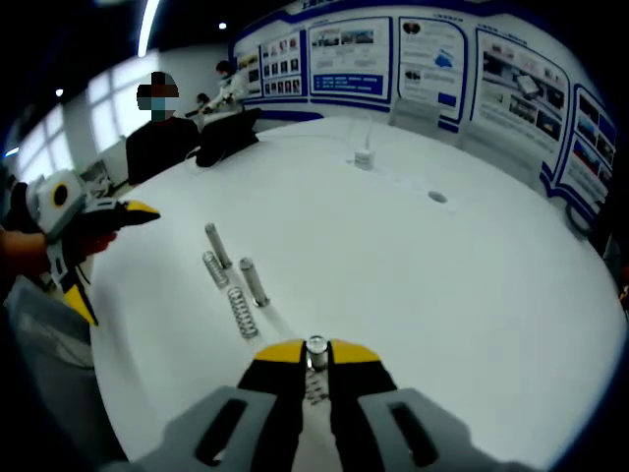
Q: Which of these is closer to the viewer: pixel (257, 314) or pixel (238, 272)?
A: Pixel (257, 314).
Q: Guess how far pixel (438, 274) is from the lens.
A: 8.3 inches.
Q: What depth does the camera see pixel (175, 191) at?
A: 15.2 inches.
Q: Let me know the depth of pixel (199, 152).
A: 17.8 inches.
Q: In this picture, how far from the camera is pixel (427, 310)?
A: 7.0 inches.
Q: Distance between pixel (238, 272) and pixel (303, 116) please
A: 120.9 inches.
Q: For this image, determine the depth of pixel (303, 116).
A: 103.4 inches.
